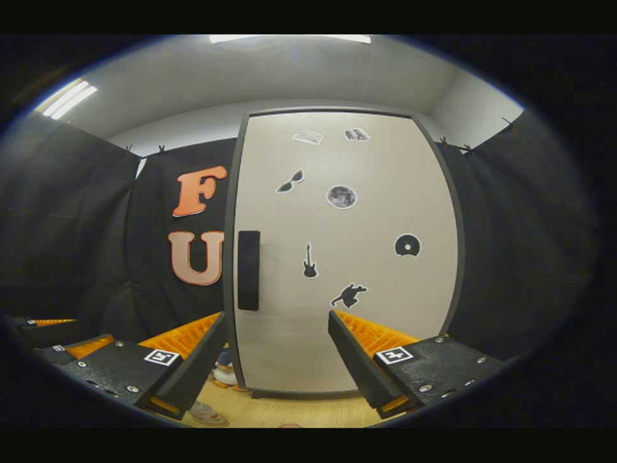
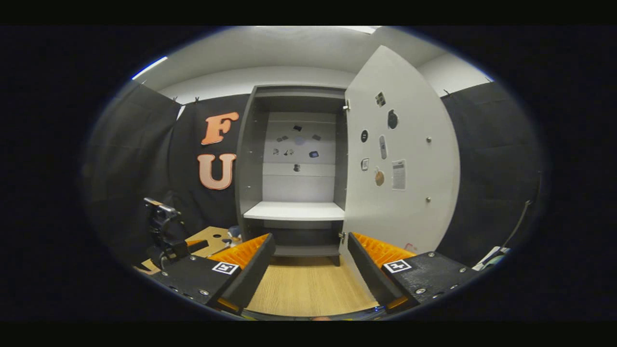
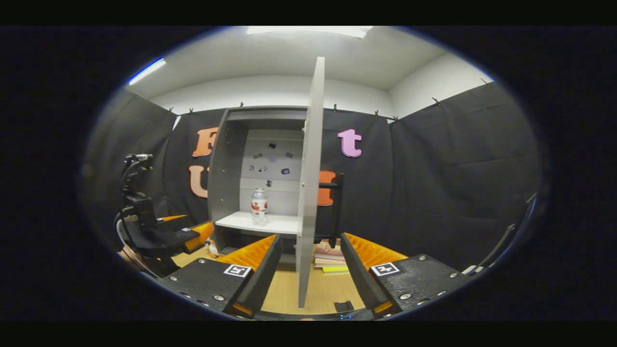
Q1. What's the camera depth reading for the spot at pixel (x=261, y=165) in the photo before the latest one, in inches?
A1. 30.2

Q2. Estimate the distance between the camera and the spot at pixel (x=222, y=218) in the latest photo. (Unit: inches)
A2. 25.0

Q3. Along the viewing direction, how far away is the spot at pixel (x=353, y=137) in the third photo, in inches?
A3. 42.1

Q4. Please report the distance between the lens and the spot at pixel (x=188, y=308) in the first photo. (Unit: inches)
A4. 30.7

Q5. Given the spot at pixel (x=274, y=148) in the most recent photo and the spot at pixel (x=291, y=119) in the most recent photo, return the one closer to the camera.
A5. spot at pixel (x=291, y=119) in the most recent photo

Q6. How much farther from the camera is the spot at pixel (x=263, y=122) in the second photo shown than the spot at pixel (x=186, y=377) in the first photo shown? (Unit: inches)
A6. 26.4

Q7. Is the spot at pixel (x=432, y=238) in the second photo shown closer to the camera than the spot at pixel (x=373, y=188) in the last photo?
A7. yes

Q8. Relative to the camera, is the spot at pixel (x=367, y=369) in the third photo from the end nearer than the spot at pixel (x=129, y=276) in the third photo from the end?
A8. yes

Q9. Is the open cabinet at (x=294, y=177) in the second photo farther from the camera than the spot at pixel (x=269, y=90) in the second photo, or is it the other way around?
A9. open cabinet at (x=294, y=177) in the second photo

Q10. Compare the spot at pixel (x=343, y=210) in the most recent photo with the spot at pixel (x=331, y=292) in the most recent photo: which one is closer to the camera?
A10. spot at pixel (x=331, y=292) in the most recent photo

